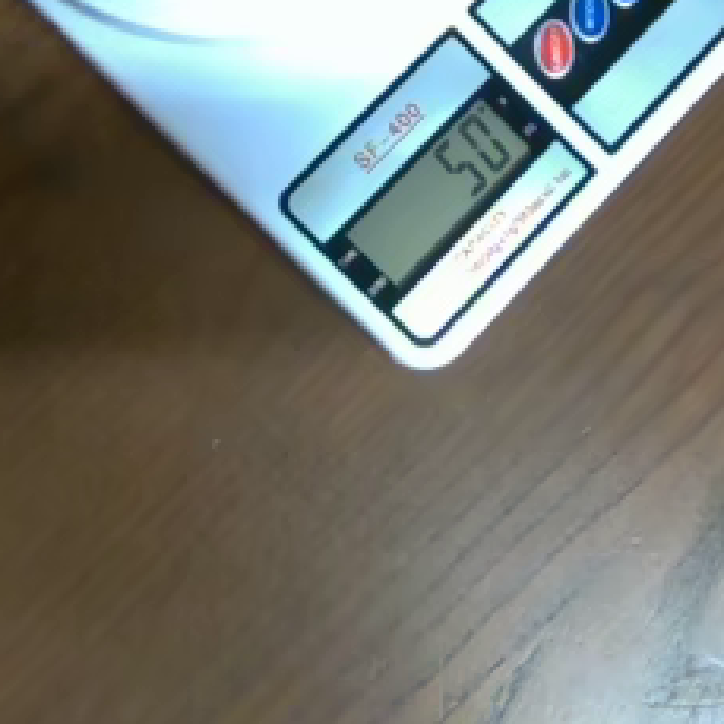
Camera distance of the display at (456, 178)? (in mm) Looks like 271mm.
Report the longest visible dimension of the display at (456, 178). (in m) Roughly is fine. Roughly 0.05m.
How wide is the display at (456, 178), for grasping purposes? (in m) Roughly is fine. Probably around 0.02m.
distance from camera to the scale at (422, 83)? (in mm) It's about 272mm away.
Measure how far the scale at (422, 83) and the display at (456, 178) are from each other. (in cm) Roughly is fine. They're about 3cm apart.
